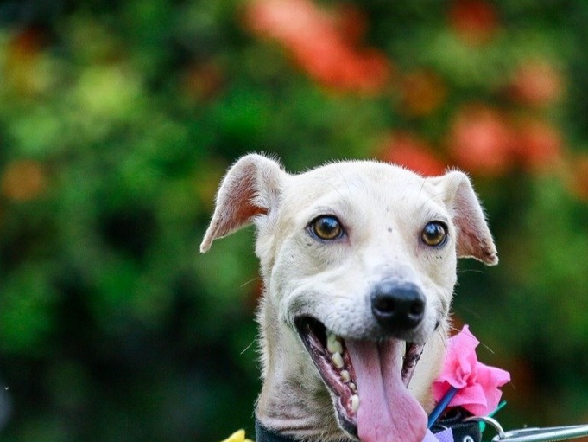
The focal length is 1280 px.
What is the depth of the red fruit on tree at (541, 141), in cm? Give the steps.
Opposite edges: (535, 117), (535, 172)
Physical span ≈ 27.9 cm
Span in the image = 172 - 117 = 55 px
Depth = focal length * physical span / span in the image = 1280 * 27.9 / 55 = 649.3 cm
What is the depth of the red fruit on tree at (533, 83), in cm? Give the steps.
Opposite edges: (509, 85), (563, 85)
Physical span ≈ 27.9 cm
Span in the image = 563 - 509 = 54 px
Depth = focal length * physical span / span in the image = 1280 * 27.9 / 54 = 661.3 cm
